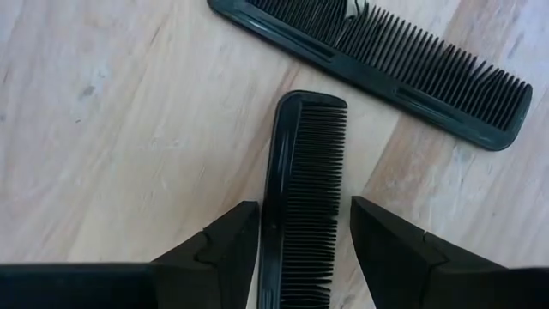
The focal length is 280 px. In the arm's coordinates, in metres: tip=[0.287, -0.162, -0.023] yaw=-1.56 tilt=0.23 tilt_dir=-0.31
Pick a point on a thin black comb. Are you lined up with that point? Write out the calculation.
Thin black comb: pixel (307, 142)
Where the gripper would land: (302, 205)
Gap right in the image ≈ -0.001 m
Gap up in the image ≈ 0.026 m
Image right, in the arm's axes = (cos(yaw), sin(yaw)) = (cos(-1.56), sin(-1.56)) = (0.011, -1.000)
Image up, in the arm's axes = (-sin(yaw), cos(yaw)) = (1.000, 0.011)
Move = gap right × image right + gap up × image up = -0.001 × (0.011, -1.000) + 0.026 × (1.000, 0.011) = (0.026, 0.001) m
Goal = tip + move = (0.287, -0.162) + (0.026, 0.001) = (0.313, -0.161) m
Length of the move = √(0.026² + 0.001²) = 0.026 m
Lined up (within 0.02 m)? 0.026 ≥ 0.02, so no
